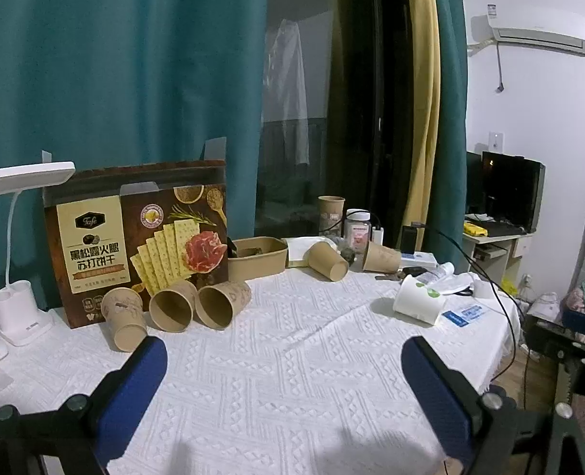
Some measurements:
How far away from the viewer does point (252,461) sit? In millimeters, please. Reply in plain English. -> From the viewpoint of this photo, point (252,461) is 224 mm away.
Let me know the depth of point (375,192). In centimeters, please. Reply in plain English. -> Point (375,192) has a depth from the camera of 127.2 cm.
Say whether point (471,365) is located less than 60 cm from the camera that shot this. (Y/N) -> Y.
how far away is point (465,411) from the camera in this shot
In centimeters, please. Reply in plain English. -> The z-distance from the camera to point (465,411) is 6.1 cm.
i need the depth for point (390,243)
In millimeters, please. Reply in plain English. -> Point (390,243) lies at roughly 1205 mm from the camera.
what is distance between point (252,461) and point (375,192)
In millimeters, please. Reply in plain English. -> Measured in 3D, the distance from point (252,461) to point (375,192) is 1199 mm.
